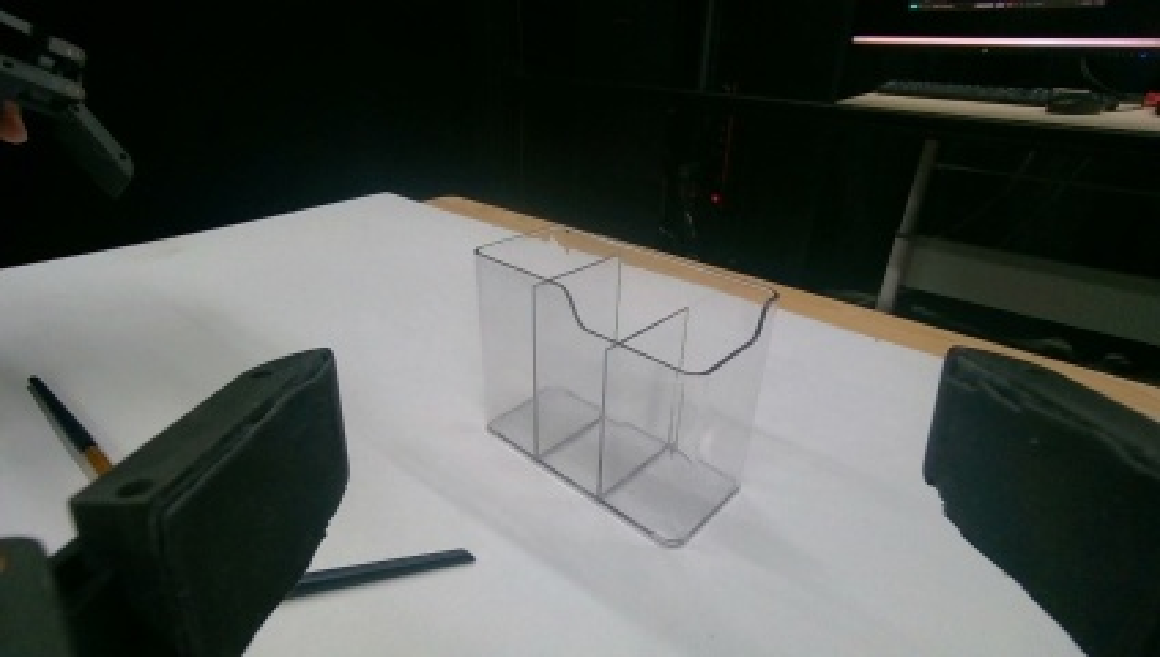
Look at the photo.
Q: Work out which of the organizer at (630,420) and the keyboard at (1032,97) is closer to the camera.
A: the organizer
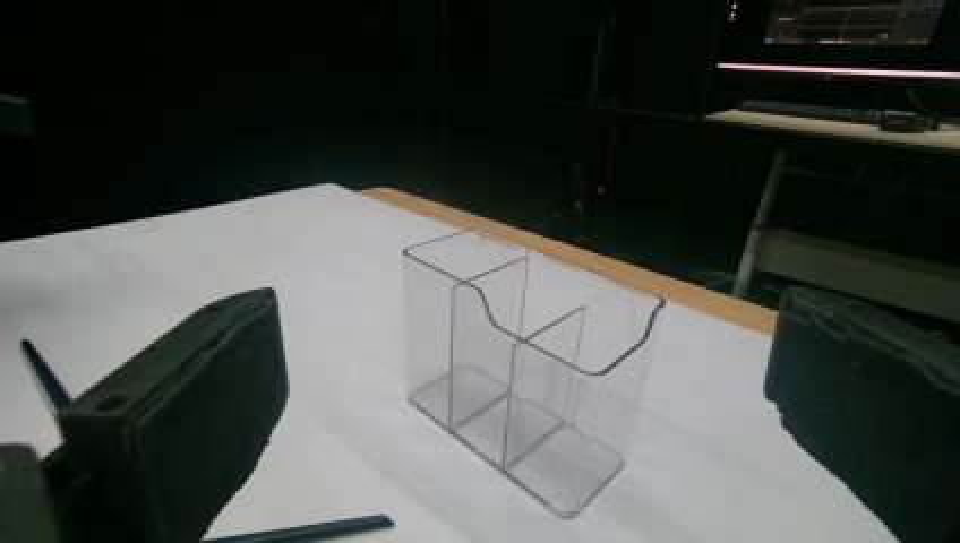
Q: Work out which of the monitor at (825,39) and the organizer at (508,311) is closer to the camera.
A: the organizer
